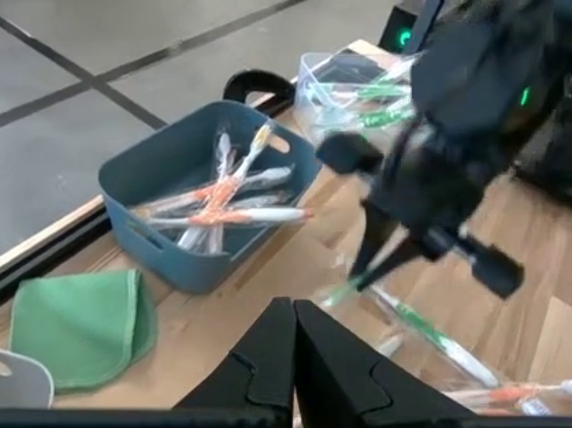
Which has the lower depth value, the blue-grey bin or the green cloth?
The green cloth.
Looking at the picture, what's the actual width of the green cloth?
Roughly 11.2 centimetres.
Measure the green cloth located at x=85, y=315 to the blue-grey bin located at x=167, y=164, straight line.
Roughly 17.9 centimetres.
